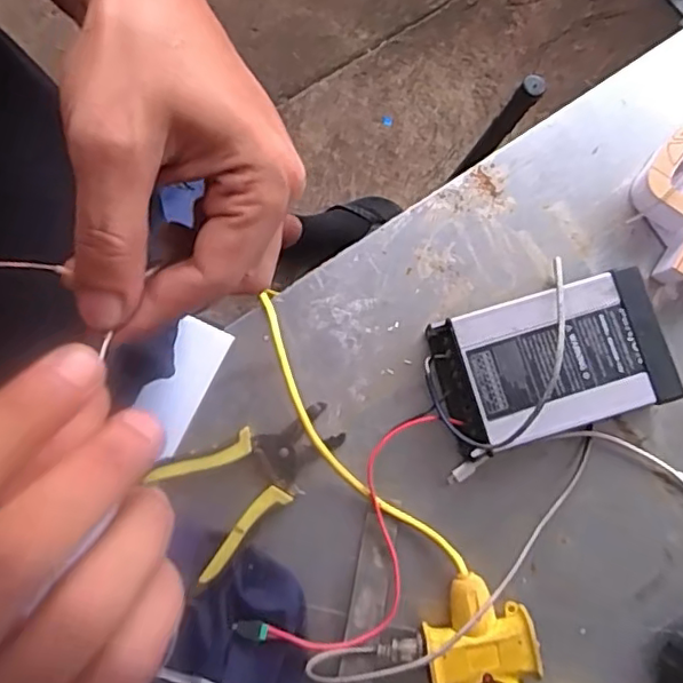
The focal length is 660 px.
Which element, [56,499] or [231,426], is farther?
[231,426]

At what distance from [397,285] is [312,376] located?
0.352 feet

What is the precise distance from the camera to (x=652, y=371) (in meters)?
0.513

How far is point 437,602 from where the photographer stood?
0.564 m

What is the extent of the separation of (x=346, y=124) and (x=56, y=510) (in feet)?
4.349

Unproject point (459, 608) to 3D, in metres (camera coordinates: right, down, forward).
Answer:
(0.092, 0.201, 0.530)

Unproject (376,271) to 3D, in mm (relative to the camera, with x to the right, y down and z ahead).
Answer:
(32, -65, 574)

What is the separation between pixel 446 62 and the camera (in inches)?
54.87

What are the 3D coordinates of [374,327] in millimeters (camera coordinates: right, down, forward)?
(30, -15, 567)

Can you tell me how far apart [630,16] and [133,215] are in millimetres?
1554

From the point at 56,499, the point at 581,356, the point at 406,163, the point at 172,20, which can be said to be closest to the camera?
the point at 56,499

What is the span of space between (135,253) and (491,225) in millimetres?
420

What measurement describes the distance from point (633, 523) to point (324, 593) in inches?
10.29

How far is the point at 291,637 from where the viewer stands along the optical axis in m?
0.539

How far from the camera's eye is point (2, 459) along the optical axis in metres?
0.175

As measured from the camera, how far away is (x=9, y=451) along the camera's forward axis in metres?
0.176

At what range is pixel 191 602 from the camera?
1.762 ft

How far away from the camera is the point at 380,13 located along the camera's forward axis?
1400mm

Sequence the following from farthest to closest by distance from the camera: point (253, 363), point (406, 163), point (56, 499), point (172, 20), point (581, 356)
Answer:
point (406, 163) > point (253, 363) > point (581, 356) > point (172, 20) > point (56, 499)

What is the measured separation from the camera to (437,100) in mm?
1375

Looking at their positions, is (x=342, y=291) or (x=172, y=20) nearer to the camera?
(x=172, y=20)

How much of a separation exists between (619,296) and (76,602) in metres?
0.465

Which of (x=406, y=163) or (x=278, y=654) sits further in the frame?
(x=406, y=163)
